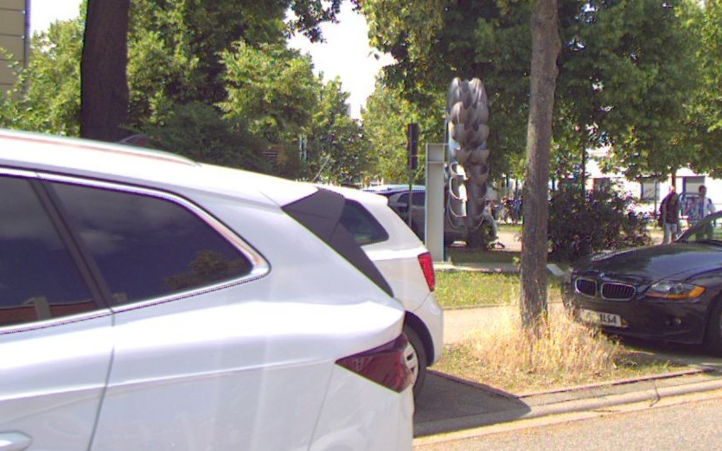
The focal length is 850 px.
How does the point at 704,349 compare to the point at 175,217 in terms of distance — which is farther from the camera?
the point at 704,349

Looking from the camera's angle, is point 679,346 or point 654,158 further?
point 654,158

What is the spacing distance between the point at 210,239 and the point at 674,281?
639 centimetres

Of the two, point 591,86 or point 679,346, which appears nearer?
point 679,346

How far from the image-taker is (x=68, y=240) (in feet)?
6.25

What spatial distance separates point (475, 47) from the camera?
622 inches

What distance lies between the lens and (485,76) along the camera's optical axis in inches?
649

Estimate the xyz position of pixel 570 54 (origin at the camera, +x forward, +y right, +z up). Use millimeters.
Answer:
(16224, 3952, 3133)

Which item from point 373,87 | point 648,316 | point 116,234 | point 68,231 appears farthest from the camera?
point 373,87

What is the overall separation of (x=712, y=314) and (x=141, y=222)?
6644 millimetres

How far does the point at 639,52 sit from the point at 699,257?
10695mm

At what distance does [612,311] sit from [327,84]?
143 ft

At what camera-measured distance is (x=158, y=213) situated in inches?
80.9

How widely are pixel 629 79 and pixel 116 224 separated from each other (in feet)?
46.9

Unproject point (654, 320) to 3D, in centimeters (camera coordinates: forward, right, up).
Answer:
(771, 259, -80)

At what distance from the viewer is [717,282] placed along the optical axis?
772 centimetres

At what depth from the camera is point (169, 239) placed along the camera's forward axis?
6.93 ft

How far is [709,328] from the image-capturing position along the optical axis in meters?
7.70

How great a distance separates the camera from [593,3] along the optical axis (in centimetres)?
1631

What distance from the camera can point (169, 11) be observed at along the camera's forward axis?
107 feet

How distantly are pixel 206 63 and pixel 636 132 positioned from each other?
21.8m

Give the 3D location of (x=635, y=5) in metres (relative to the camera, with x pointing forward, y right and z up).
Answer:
(16.17, 5.17, 4.02)

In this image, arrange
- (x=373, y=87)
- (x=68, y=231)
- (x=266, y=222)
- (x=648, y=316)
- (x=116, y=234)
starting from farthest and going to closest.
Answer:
1. (x=373, y=87)
2. (x=648, y=316)
3. (x=266, y=222)
4. (x=116, y=234)
5. (x=68, y=231)
